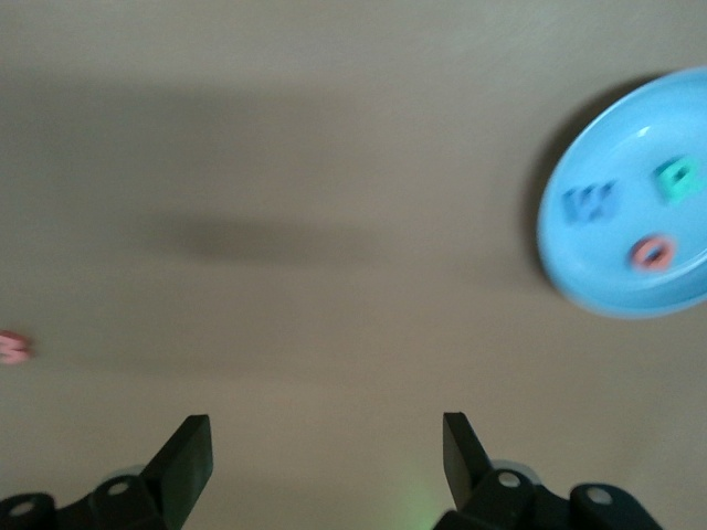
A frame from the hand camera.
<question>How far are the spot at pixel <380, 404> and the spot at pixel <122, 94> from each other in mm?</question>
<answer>They're about 367 millimeters apart.</answer>
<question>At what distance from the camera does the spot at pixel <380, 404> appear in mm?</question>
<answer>Estimated at 451 millimeters.</answer>
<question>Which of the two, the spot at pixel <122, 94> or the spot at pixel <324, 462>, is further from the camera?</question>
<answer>The spot at pixel <324, 462> is the more distant one.</answer>
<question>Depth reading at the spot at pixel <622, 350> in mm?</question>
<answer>Estimated at 419 millimeters.</answer>
